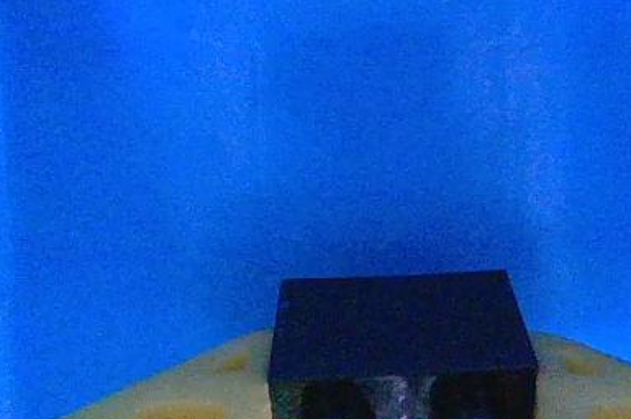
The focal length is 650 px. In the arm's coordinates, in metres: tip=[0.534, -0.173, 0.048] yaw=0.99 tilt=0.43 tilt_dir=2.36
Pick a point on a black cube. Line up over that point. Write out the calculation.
Black cube: pixel (402, 377)
Where the gripper would land: (404, 373)
Error right in the image: about -0.002 m
Error up in the image: about 0.007 m
Image right, in the arm's axes = (cos(yaw), sin(yaw)) = (cos(0.99), sin(0.99)) = (0.549, 0.836)
Image up, in the arm's axes = (-sin(yaw), cos(yaw)) = (-0.836, 0.549)
Move = error right * image right + error up * image up = -0.002 * (0.549, 0.836) + 0.007 * (-0.836, 0.549) = (-0.007, 0.002) m
Goal = tip + move = (0.534, -0.173) + (-0.007, 0.002) = (0.527, -0.171) m
Distance to move = sqrt((-0.007)^2 + 0.002^2) = 0.007 m
Lined up to begin with (within 0.02 m)? 0.007 < 0.02, so yes
